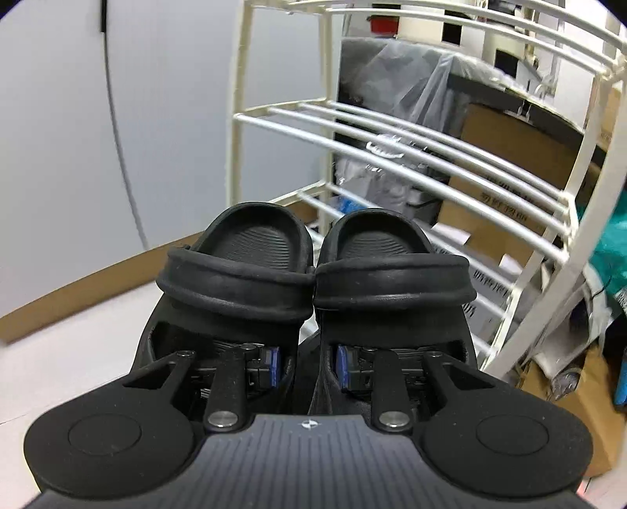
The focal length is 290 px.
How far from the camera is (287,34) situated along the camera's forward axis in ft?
1.448

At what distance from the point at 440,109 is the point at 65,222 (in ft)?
2.738

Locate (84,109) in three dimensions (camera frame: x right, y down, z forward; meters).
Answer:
(-0.374, -0.256, 0.315)

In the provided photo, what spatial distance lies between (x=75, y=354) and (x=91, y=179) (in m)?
0.357

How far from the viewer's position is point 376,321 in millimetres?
101

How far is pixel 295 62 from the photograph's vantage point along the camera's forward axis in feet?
1.619

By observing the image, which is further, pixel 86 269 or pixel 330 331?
pixel 86 269

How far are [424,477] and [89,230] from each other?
2.023 ft

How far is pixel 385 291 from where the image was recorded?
0.094 meters

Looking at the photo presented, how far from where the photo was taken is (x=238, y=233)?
0.192 metres

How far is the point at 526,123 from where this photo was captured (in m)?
0.413

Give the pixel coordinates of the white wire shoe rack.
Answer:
[431,165]

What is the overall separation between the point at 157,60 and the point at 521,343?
60.8 cm

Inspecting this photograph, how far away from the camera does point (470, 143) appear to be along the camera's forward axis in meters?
0.538

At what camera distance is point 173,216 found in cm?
55.3

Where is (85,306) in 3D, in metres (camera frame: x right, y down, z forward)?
(-0.523, 0.097, 0.519)

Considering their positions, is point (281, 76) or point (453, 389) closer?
point (453, 389)
